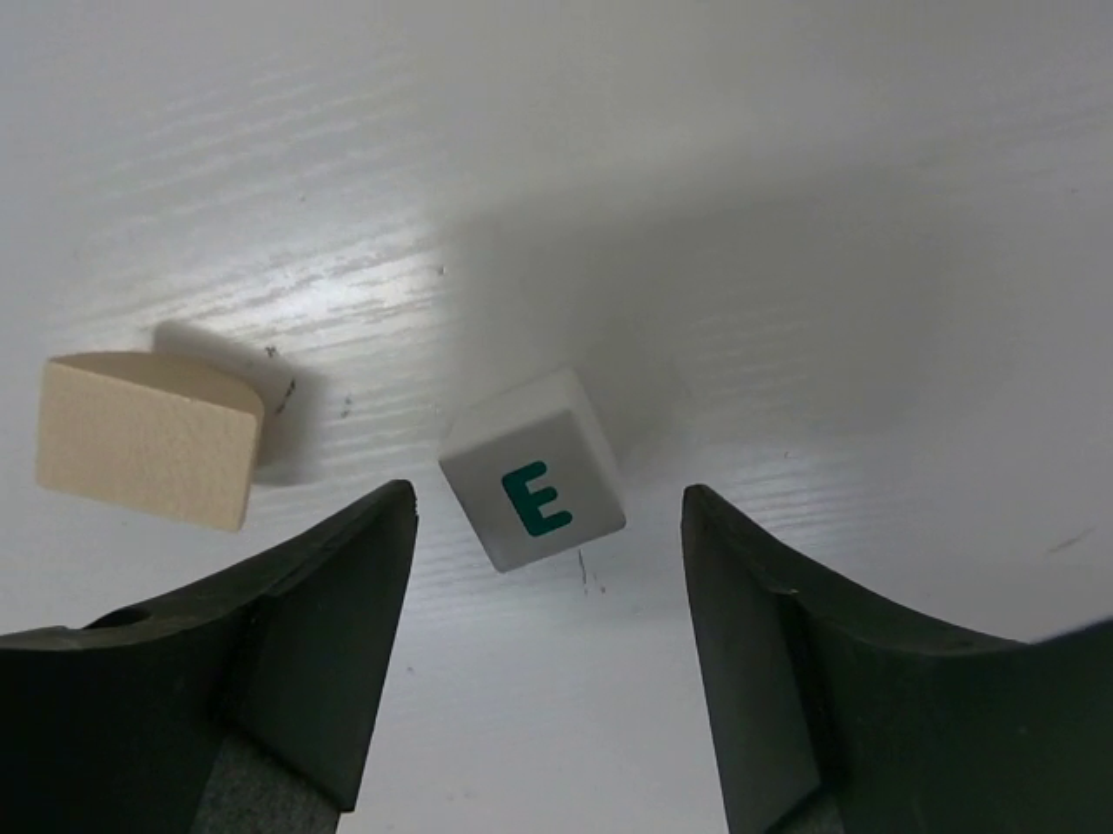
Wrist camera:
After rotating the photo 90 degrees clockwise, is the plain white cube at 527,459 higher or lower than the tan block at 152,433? lower
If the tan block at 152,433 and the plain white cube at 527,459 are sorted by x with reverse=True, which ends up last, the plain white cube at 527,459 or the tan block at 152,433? the tan block
